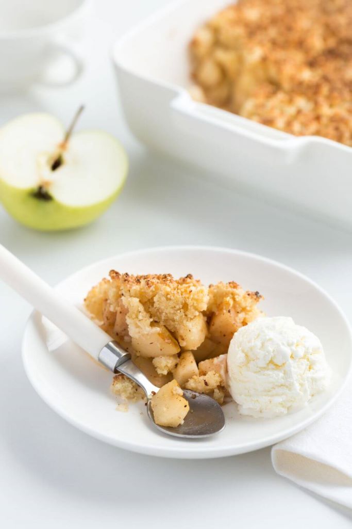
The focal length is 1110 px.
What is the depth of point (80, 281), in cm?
62.4
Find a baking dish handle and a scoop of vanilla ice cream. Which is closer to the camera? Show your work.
Baking dish handle: pixel (232, 130), depth ≈ 69.0 cm
Scoop of vanilla ice cream: pixel (274, 366), depth ≈ 54.6 cm
Depths: 54.6 < 69.0
Answer: scoop of vanilla ice cream
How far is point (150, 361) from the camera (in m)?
0.582
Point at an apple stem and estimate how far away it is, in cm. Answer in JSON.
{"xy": [65, 140], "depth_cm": 72.7}
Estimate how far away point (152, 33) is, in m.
0.808
